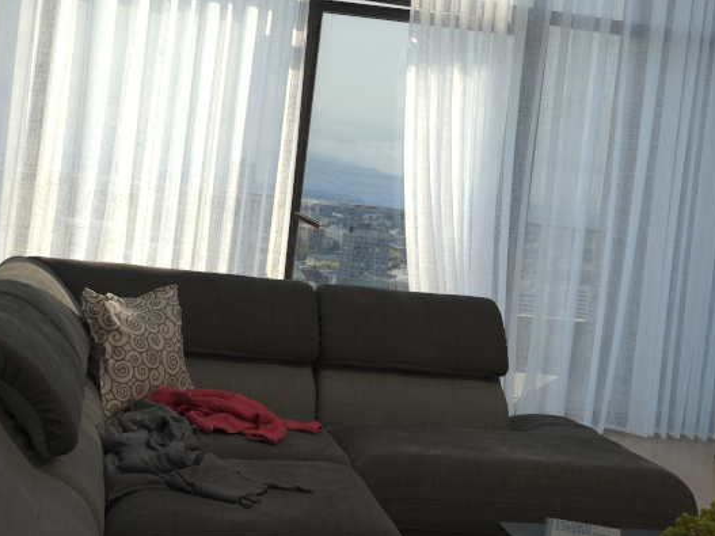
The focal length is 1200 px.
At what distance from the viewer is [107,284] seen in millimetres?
3860

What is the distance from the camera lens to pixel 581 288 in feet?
19.4

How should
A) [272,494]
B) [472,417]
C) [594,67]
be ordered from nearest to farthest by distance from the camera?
[272,494] < [472,417] < [594,67]

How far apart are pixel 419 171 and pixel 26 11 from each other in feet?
6.18

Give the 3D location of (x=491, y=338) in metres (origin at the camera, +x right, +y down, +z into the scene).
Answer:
(0.45, 0.24, 4.07)

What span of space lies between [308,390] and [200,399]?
0.52 metres

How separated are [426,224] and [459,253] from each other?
22cm

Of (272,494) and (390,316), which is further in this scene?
(390,316)

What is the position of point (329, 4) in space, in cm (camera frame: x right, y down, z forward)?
(-14, -131, 589)

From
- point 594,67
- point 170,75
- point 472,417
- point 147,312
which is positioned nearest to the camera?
point 147,312

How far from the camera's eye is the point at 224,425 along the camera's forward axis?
3.34 metres

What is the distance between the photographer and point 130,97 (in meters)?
5.46

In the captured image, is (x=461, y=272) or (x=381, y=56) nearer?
(x=461, y=272)

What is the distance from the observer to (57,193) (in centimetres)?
530

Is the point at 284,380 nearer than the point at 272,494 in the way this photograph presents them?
No

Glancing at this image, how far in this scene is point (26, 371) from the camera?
2.41 m

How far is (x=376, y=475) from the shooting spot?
325cm

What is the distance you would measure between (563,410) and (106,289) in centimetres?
281

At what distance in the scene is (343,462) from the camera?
326 cm

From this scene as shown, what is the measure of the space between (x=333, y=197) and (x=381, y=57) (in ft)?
2.44

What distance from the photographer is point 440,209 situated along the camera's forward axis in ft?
18.1

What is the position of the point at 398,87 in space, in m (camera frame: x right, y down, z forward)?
(0.20, -0.90, 5.98)

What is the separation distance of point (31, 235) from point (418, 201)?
5.70 ft
